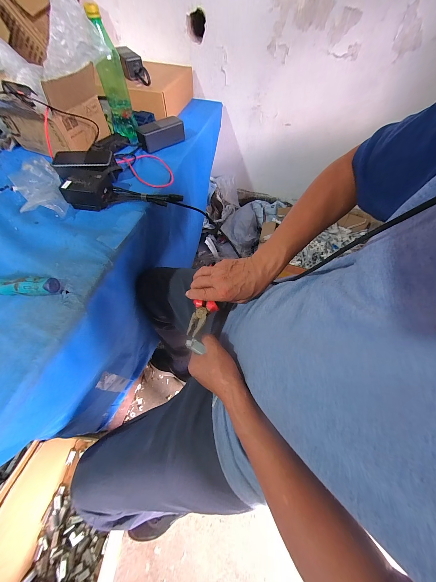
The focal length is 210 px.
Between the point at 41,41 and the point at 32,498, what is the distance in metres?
1.30

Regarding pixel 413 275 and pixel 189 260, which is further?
pixel 189 260

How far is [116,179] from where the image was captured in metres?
0.51

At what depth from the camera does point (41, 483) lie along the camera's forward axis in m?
0.65

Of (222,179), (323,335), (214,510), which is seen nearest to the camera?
(323,335)

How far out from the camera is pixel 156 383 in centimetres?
87.8

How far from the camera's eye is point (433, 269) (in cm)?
16.4

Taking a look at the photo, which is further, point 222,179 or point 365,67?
point 222,179

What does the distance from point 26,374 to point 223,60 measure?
100.4 centimetres

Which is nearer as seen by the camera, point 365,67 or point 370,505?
point 370,505

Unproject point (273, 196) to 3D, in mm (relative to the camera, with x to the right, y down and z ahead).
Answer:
(275, -465, 1036)

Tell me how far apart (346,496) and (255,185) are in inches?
42.70

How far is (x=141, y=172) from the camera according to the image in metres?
0.53

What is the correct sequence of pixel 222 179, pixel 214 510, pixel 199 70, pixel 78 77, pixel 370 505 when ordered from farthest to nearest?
1. pixel 222 179
2. pixel 199 70
3. pixel 78 77
4. pixel 214 510
5. pixel 370 505

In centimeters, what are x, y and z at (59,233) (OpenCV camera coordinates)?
(-31.4, -11.4, 41.7)

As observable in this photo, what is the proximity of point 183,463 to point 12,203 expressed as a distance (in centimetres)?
63.5

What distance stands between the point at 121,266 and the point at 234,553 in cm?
89.9

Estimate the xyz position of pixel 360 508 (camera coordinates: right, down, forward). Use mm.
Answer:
(113, 172, 166)

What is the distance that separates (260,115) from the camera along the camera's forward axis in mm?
790

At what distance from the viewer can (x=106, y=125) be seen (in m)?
0.60

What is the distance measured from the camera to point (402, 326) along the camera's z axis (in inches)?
6.38

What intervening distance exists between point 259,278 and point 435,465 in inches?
10.47

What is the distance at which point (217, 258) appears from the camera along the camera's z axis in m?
1.06
